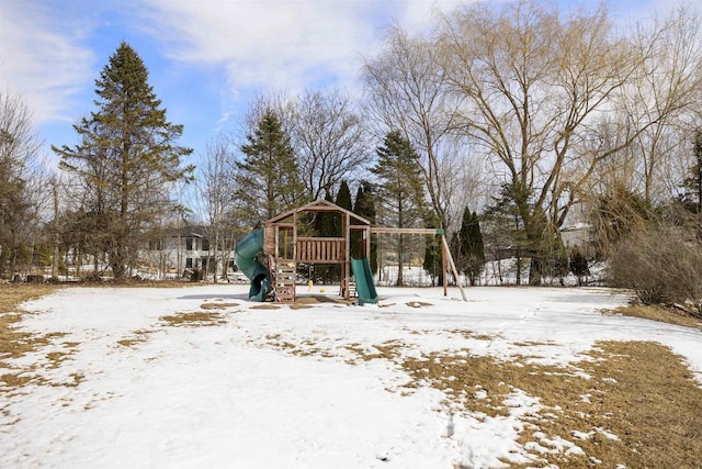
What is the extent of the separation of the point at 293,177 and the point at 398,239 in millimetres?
6486

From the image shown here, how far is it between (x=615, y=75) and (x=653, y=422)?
18.4 meters

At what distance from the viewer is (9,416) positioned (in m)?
3.78

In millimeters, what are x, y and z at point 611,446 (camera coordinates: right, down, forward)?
(2068, 1681, 3338)

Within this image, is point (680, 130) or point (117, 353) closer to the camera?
point (117, 353)

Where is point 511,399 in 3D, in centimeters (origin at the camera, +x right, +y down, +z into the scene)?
(166, 170, 434)

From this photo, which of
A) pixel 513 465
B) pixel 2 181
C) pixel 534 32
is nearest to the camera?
pixel 513 465

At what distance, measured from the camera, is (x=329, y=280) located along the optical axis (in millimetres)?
22219

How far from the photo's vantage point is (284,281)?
11.7m

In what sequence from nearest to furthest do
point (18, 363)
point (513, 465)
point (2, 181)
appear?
point (513, 465), point (18, 363), point (2, 181)

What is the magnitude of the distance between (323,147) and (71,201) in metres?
13.3

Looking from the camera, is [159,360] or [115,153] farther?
[115,153]

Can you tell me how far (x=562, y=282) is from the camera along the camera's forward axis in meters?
21.4

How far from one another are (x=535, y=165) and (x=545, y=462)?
20.0 metres

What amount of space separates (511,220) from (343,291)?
12.5 meters

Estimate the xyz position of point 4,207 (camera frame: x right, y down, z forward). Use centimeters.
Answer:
(-1385, -110, 1683)

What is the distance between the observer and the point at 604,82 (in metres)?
18.1

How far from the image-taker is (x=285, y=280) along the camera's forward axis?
1171 centimetres

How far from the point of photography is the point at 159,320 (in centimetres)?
873

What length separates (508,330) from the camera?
7.82 m

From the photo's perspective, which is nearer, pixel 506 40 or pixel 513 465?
pixel 513 465

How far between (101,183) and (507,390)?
18.3 m

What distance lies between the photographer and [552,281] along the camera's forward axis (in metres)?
21.3
